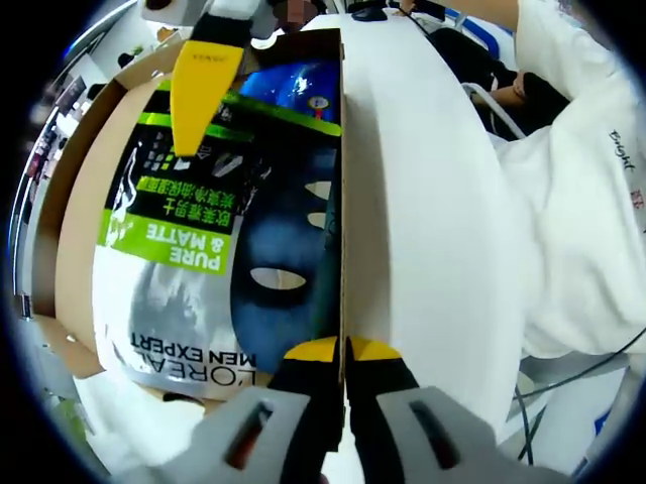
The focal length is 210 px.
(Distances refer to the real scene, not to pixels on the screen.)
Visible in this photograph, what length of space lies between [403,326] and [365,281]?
47mm

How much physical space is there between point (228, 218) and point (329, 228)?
57 mm

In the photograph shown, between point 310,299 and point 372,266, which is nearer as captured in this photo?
point 310,299

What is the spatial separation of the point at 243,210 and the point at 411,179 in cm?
14.4

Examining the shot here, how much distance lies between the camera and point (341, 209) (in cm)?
11.5

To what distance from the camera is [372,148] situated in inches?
7.43

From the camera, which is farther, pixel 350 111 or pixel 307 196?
pixel 350 111

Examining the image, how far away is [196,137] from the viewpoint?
0.226ft

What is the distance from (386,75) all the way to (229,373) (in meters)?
0.36

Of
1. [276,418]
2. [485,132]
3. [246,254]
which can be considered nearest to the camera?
[276,418]

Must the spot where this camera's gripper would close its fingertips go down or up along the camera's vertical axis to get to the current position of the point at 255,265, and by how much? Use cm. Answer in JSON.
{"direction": "up", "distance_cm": 4.1}

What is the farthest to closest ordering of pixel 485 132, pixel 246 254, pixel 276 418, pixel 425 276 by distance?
pixel 485 132 > pixel 425 276 > pixel 246 254 > pixel 276 418

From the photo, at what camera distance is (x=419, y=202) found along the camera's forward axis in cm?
17.4

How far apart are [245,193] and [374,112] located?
0.18 meters

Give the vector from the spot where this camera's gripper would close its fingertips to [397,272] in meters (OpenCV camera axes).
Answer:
(0.053, -0.030, 0.038)

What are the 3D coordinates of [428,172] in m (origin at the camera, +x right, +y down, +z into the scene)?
(0.090, -0.070, 0.180)

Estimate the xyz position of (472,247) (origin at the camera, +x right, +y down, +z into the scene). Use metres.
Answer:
(0.124, 0.001, 0.161)

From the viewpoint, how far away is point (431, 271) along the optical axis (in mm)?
160

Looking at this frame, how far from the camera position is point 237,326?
95 mm

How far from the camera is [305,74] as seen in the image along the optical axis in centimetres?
14.1

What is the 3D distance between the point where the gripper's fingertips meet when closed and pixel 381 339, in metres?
0.05

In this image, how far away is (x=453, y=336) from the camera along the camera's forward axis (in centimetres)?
14.6

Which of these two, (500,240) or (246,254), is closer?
(246,254)

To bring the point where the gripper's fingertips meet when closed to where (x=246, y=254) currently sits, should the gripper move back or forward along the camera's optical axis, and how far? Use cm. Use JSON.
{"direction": "back", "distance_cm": 1.9}

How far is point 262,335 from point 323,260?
0.164ft

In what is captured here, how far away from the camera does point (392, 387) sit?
0.06 metres

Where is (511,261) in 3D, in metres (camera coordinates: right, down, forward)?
(0.174, 0.015, 0.155)
